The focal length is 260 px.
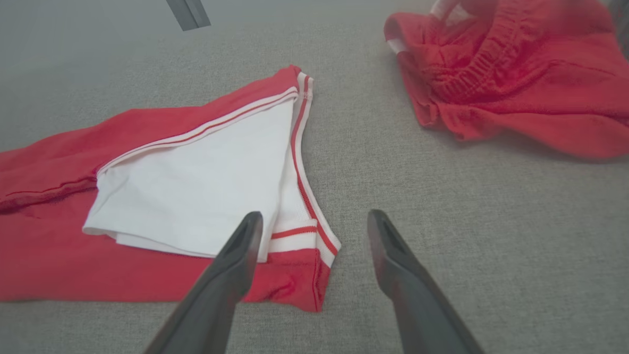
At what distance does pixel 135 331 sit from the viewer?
0.151 m

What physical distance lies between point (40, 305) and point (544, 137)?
0.349 meters

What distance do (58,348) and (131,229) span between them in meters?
0.091

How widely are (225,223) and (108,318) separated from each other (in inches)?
3.81

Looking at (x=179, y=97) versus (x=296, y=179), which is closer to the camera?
(x=296, y=179)

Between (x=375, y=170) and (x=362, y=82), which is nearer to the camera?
(x=375, y=170)

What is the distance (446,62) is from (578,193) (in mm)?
111

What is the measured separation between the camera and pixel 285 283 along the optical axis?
5.35 inches

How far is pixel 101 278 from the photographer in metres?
0.152

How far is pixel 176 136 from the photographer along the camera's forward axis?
0.645 feet

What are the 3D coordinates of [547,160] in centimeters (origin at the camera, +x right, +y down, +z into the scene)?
(14.7, -1.0, 16.4)

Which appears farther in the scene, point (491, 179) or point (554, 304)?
point (491, 179)

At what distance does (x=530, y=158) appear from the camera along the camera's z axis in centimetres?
16.6

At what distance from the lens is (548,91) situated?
167mm

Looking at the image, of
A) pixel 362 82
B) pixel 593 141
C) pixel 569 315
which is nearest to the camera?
pixel 569 315

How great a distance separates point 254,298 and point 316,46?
0.238 meters

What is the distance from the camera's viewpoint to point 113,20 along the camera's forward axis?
59.6 centimetres

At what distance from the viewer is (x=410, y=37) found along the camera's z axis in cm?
20.7

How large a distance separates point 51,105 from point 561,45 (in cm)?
51.3

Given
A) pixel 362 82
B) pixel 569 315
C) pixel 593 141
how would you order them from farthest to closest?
pixel 362 82 → pixel 593 141 → pixel 569 315

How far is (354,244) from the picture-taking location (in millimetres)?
153

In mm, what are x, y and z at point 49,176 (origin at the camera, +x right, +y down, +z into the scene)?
(-209, 0, 197)

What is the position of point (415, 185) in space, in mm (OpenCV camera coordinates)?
(63, 5, 165)
